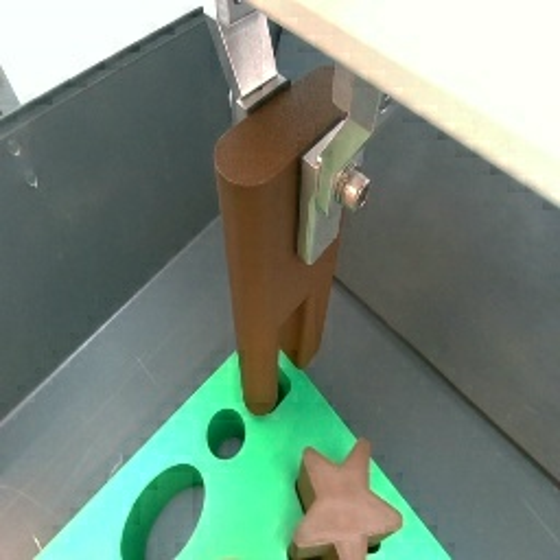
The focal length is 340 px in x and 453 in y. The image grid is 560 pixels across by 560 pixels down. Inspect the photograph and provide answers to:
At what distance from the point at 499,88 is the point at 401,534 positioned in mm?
206

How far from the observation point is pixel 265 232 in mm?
127

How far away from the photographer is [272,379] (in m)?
0.206

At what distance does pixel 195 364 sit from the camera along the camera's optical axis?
12.13 inches

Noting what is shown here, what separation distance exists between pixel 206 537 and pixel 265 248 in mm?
149

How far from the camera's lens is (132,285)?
33.7 cm

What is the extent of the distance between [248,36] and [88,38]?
0.251 metres

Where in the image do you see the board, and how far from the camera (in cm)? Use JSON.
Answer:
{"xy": [230, 493], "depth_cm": 21.5}

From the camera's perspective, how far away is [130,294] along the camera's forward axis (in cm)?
33.8

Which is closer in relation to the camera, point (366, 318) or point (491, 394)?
point (491, 394)

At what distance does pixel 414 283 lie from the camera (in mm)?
307

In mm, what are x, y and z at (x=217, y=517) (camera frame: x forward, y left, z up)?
(209, 34, -110)

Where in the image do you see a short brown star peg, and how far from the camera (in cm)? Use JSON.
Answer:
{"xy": [337, 504], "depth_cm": 16.7}

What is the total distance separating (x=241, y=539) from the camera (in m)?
0.204

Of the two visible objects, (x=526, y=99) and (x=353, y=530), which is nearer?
(x=526, y=99)

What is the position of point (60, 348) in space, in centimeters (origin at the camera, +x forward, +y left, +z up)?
(30.2, 19.1, -4.6)

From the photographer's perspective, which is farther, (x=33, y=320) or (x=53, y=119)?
(x=33, y=320)

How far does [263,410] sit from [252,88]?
15.6cm

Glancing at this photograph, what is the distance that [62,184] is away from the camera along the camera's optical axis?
0.881 ft
